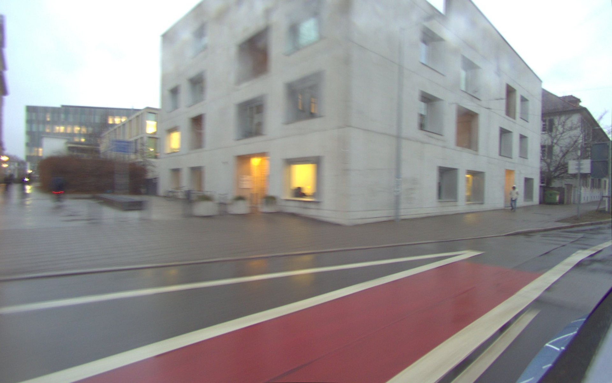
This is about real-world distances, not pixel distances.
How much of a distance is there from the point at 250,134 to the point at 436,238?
13229 mm

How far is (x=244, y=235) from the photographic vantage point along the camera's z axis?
9499 millimetres

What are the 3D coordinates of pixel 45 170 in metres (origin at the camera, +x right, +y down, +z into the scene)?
(-24.18, -1.54, 29.84)

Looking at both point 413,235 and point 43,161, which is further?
point 43,161

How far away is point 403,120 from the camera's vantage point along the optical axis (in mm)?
15064

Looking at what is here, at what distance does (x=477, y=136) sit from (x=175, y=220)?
1975 centimetres

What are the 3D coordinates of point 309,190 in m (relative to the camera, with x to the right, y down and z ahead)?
(0.46, 0.11, 18.21)

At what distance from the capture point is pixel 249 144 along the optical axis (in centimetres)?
1813

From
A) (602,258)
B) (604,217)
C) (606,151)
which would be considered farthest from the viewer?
(606,151)

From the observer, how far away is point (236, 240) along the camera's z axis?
8.83m

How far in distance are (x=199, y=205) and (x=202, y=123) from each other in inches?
513

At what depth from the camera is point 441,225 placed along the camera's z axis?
1329cm

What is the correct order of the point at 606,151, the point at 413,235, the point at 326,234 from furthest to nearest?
the point at 606,151
the point at 413,235
the point at 326,234

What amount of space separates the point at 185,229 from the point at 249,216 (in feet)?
12.2

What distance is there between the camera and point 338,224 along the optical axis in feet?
40.9

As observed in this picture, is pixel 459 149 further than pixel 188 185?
No

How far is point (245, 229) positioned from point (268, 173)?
6482mm

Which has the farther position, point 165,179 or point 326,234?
point 165,179

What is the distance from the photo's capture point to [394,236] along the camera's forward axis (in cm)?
1063

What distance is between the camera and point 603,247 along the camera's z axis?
29.2ft

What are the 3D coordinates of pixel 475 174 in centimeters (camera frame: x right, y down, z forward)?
(1201, -88, 2194)

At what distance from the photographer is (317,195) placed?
560 inches

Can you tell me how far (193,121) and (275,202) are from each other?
537 inches
